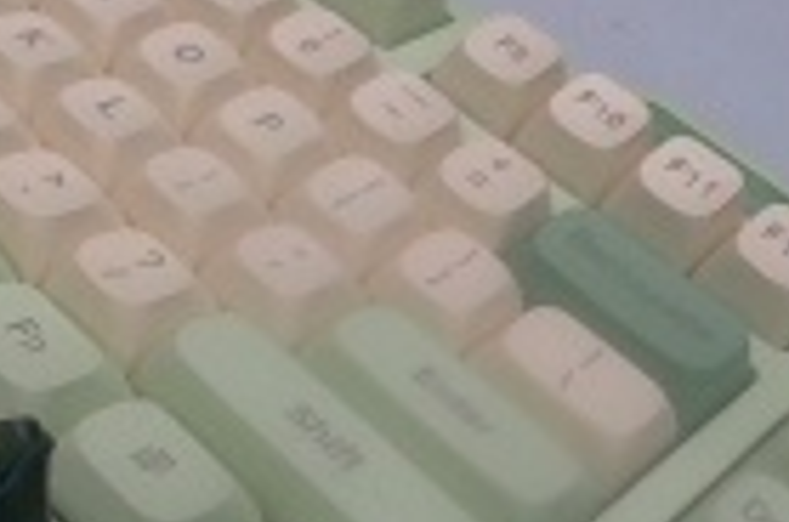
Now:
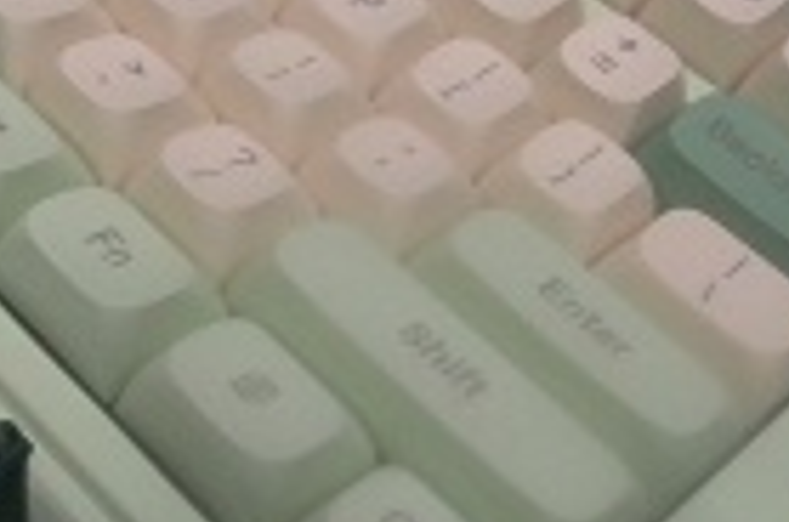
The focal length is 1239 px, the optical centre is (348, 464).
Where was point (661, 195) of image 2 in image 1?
[526, 295]
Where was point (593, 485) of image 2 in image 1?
out of view
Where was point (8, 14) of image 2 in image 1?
out of view
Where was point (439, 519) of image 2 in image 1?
out of view
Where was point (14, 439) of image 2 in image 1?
on the gripper
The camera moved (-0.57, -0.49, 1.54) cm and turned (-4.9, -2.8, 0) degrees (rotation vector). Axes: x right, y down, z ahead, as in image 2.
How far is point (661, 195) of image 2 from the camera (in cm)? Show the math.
In image 1: (526, 295)
Lens distortion: small
Without the rotation = (526, 295) rotated by (4.9, 2.8, 0) degrees = (592, 184)
Parallax in x = 592 - 661 = -69 px
Pixels from centre = 592 - 348 = 244 px
Depth = (focal length * move right - pixels from centre * move ahead) / parallax = (1239 * (-0.57) - 244 * 1.54) / (-69) = (-706.23 - 375.76) / (-69) = -1081.99 / (-69) = 15.7 cm
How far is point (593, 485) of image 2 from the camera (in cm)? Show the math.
In image 1: out of view, so can't triangulate
Depth ≈ 12.7 cm
